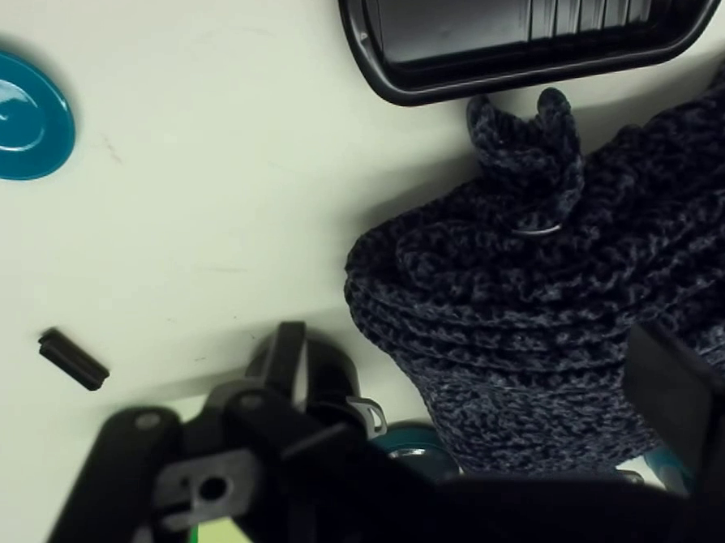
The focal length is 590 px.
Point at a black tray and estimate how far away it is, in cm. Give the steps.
Position in the image: (449, 21)
Endpoints: (347, 40), (695, 40)
Size in pixels = 695 - 347 = 348 px
Real size ≈ 23.9 cm
Depth = focal length * real size / size in pixels = 590 * 23.9 / 348 = 40.5 cm
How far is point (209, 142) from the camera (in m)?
0.449
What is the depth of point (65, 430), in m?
0.613
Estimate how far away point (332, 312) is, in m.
0.555
